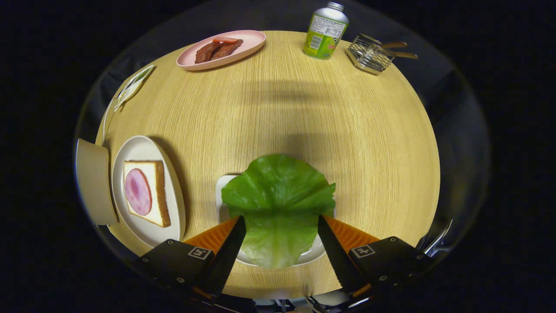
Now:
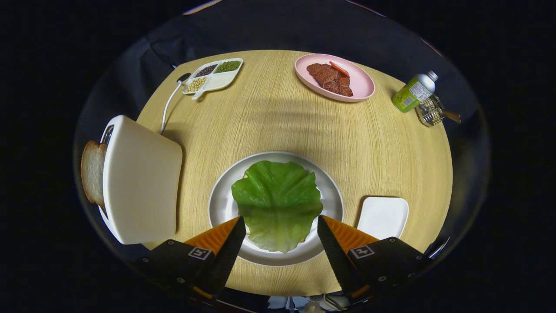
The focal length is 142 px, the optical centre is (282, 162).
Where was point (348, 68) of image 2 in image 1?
[246, 35]
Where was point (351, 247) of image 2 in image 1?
on the gripper
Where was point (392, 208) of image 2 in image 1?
hidden
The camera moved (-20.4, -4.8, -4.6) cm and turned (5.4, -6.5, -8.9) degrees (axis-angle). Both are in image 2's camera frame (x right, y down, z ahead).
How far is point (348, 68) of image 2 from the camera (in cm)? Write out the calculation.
Match in image 1: (246, 35)
Lens distortion: too large to triangulate
Estimated depth ≈ 29.7 cm
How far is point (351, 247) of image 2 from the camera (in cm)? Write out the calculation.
Match in image 1: it moves with the camera, so can't triangulate
Estimated depth ≈ 7.6 cm
